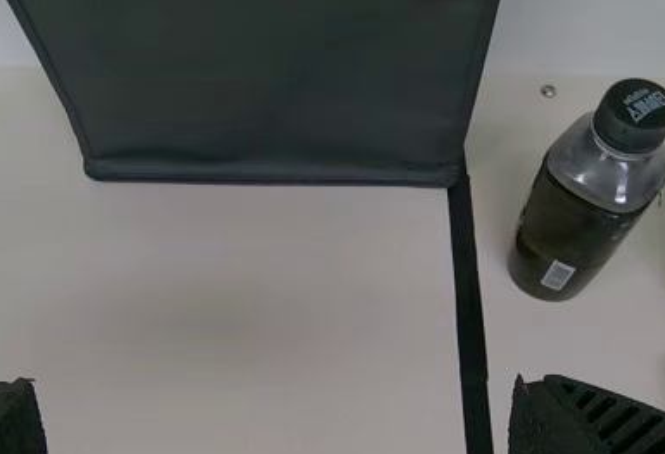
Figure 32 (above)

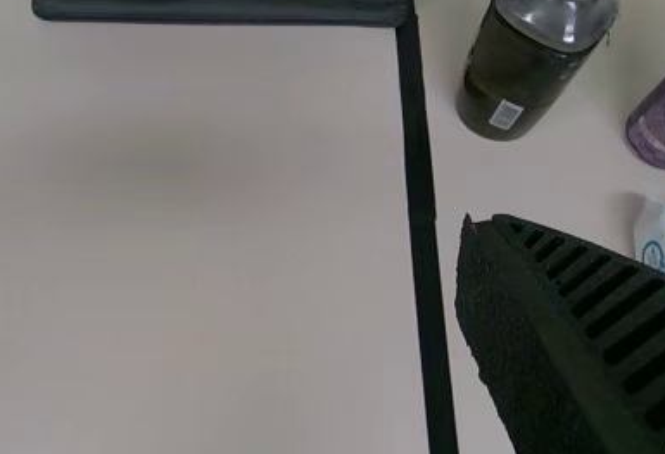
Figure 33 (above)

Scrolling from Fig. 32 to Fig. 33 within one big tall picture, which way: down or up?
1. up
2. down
2. down

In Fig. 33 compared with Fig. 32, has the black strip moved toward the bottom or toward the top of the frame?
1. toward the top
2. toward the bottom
1. toward the top

